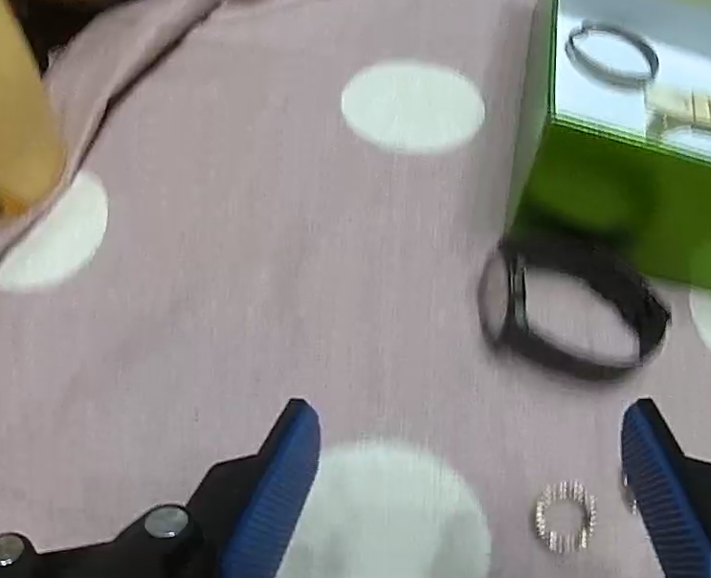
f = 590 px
Estimate the camera's range to the pink dotted counter at [239, 263]. No need to be exact. Tell me briefly.
=> About 230 millimetres.
From the camera, how far is the point at [600, 111]? No need to be exact. Tell me briefly.
=> 284 millimetres.
closer one? the point at [84, 87] / the point at [532, 498]
Tell me briefly.
=> Should be the point at [532, 498].
What is the distance between the camera and the point at [452, 155]? No need to be exact. Answer in a sentence.
=> Its depth is about 264 millimetres.
Does the point at [122, 122] appear deeper in the image than the point at [601, 401]? Reply YES or NO.
=> YES.
Check whether the distance from the camera to the point at [127, 357] exceeds 400 millimetres. Reply YES or NO.
=> NO.
